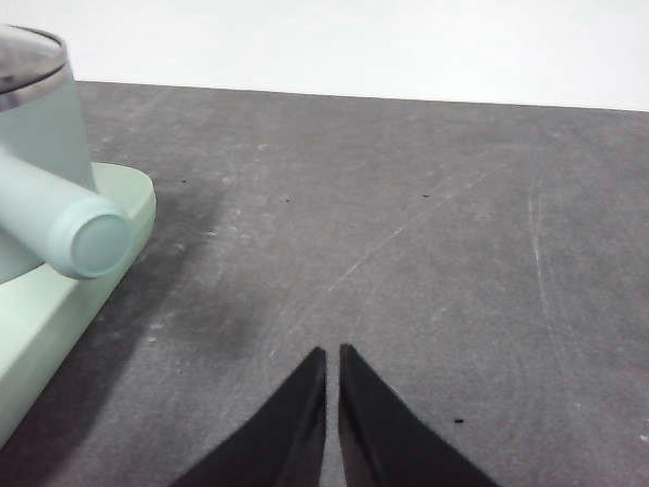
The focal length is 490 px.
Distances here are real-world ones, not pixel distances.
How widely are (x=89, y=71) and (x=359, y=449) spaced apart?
751 mm

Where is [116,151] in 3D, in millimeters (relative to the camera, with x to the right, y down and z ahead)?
(-212, -94, 502)

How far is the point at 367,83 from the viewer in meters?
0.666

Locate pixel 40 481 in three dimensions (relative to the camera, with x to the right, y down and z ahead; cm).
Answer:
(-12.3, 10.3, 21.2)

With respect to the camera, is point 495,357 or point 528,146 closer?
point 495,357

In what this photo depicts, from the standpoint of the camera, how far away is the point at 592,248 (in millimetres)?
377

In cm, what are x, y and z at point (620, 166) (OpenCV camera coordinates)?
(30.9, -8.0, 50.8)

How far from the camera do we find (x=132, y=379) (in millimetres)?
261

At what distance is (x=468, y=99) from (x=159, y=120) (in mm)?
403

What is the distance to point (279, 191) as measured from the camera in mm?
443

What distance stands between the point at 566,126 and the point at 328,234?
0.396 m

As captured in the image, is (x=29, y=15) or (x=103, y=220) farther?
(x=29, y=15)

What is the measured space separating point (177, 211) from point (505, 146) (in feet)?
1.189

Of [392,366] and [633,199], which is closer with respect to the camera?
[392,366]

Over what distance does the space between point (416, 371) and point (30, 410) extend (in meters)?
0.198

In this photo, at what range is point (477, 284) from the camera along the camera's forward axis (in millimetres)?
336

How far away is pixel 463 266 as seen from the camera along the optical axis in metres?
0.353

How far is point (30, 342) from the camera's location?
0.684ft

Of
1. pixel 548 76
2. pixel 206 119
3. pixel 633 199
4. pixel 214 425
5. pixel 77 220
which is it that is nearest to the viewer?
pixel 77 220

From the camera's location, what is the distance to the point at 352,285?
0.332 m

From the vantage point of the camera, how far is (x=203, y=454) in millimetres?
226

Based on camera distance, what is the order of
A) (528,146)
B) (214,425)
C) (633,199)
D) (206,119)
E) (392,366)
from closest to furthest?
(214,425) < (392,366) < (633,199) < (528,146) < (206,119)

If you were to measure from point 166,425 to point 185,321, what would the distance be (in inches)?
2.92
